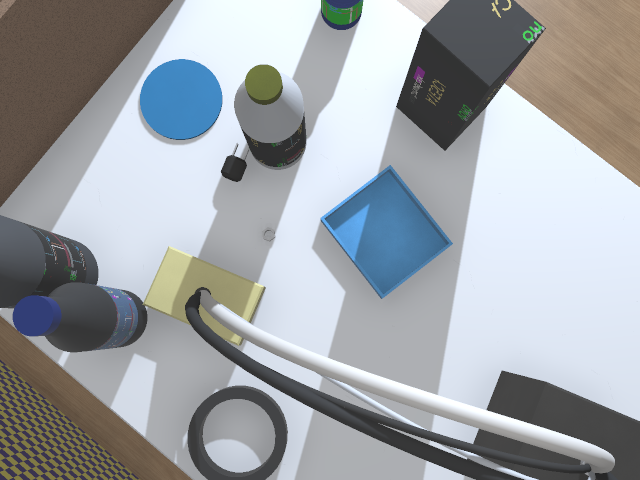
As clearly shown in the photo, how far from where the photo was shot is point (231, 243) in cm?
78.2

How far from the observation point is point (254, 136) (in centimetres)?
66.1

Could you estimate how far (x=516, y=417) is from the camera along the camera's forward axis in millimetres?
651

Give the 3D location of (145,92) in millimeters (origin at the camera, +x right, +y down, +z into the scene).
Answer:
(-187, -158, 797)

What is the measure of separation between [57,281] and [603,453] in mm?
470

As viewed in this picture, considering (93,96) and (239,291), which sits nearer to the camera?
(239,291)

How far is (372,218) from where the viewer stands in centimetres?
78.2

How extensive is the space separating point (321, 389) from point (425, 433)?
240 mm

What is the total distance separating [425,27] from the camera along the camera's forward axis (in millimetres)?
585

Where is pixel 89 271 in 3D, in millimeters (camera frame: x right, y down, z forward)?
(-232, 32, 748)

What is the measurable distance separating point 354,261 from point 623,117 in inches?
35.54

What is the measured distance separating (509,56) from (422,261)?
259 millimetres

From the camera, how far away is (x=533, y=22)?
0.586 m

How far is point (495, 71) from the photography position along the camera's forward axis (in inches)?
22.88

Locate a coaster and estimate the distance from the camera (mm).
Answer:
(181,99), 796 mm

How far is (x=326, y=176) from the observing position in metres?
0.790

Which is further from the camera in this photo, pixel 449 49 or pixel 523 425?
pixel 449 49

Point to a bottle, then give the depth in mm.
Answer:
[271, 117], 632 mm
